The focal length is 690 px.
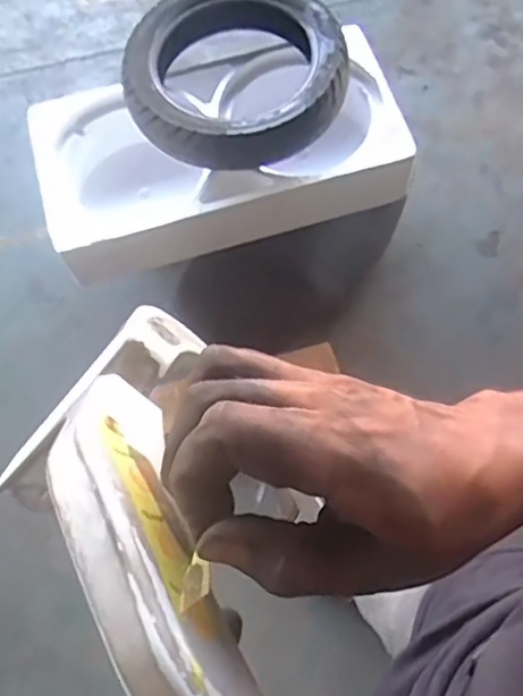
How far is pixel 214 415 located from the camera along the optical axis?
0.21m

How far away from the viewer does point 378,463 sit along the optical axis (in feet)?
0.68

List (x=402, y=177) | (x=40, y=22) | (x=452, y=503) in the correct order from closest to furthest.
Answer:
(x=452, y=503) < (x=402, y=177) < (x=40, y=22)

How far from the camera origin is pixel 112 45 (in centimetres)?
210.4

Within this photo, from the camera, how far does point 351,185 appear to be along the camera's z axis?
4.311ft

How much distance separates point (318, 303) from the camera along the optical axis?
1.53 meters

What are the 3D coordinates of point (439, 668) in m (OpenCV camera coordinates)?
(0.126, 0.226, 0.477)

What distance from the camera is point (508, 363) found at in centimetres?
152.1

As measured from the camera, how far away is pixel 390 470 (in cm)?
20.8

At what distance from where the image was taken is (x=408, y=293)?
1596 mm

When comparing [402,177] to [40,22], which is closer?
[402,177]

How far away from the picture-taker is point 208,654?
8.40 inches

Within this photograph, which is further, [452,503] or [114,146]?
[114,146]

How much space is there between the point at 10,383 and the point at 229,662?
1573mm

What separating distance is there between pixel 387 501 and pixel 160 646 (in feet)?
0.27

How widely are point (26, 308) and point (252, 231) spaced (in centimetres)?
66.9

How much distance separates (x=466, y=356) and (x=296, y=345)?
38.3 centimetres

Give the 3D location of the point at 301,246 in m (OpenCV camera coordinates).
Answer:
(0.084, -0.212, 1.457)

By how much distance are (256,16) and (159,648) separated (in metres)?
1.42

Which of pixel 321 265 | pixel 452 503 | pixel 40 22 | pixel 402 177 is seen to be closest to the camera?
pixel 452 503

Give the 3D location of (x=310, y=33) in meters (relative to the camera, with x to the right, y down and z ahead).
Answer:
(0.096, -0.613, 1.369)

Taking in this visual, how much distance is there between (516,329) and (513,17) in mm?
952

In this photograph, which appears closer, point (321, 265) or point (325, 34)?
point (325, 34)
